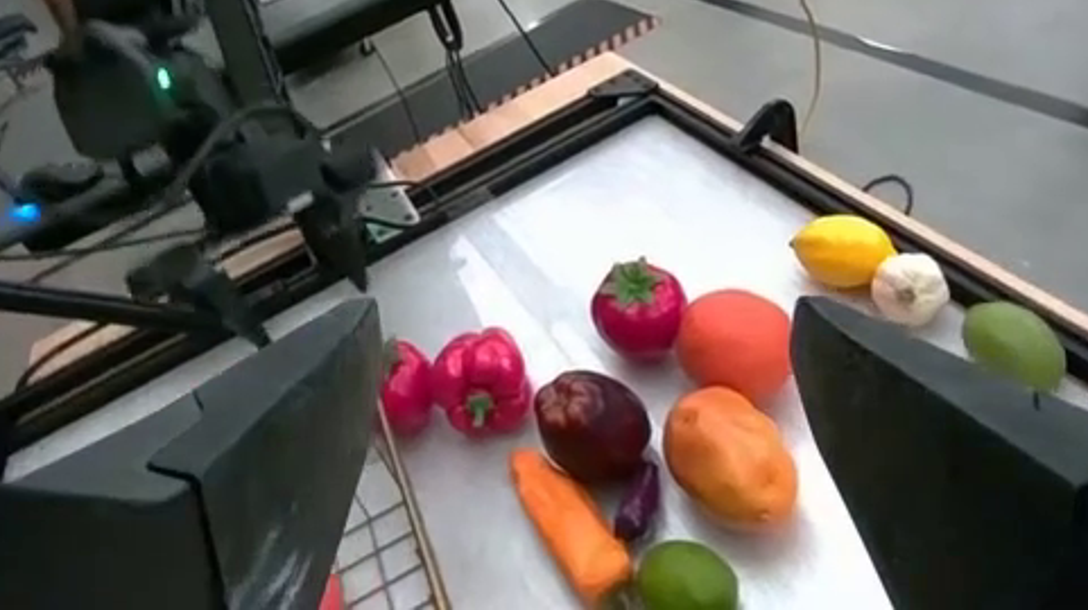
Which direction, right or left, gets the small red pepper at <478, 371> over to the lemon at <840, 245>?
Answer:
Right
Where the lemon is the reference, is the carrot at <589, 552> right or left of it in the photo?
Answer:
Left
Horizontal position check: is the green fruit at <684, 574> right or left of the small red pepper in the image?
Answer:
Right
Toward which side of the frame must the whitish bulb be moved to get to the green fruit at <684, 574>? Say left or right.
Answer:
Left
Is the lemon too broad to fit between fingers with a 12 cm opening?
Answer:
Nope
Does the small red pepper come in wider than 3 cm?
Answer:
Yep
